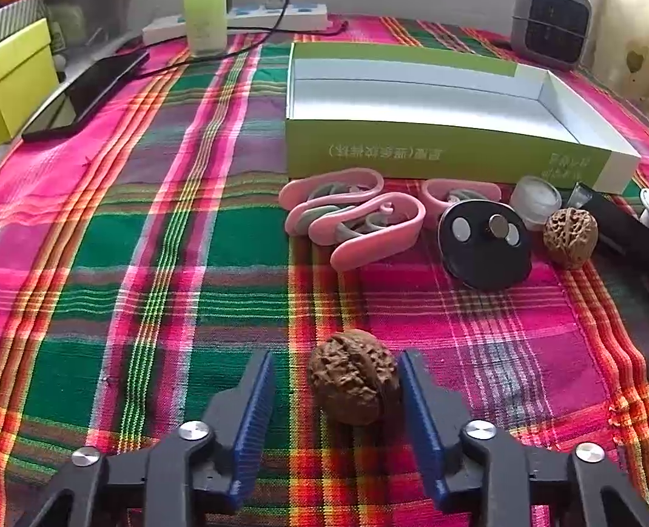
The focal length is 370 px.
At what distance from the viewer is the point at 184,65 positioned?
1.088 ft

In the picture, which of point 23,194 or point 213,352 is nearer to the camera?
point 213,352

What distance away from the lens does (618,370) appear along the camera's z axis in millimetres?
120

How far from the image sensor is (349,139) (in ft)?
0.584

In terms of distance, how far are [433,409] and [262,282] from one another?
91mm

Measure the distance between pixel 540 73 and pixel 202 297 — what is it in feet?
1.126

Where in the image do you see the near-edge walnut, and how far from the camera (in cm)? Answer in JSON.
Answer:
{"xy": [353, 384], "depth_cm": 10.6}

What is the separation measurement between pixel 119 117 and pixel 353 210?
0.738ft

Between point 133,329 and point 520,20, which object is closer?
point 133,329

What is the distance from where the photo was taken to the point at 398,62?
0.277 m

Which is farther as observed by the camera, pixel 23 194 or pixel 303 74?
pixel 303 74

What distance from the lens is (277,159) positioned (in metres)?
0.209

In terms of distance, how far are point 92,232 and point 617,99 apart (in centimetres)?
61.8

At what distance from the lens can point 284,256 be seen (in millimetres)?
163

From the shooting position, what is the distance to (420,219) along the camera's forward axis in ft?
0.506

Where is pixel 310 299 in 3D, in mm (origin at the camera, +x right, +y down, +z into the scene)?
(-6, 14, 148)

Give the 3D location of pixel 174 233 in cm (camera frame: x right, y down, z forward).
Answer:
(-7.3, -1.5, 17.1)

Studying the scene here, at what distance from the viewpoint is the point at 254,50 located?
1.163 ft
